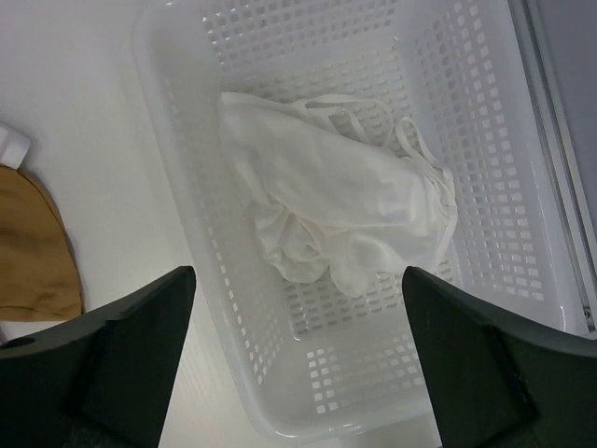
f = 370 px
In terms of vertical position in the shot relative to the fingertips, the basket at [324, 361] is further down.
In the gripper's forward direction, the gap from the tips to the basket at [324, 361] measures 4.5 centimeters.
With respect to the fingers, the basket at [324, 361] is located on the right.
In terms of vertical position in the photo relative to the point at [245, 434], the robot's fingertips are further up.
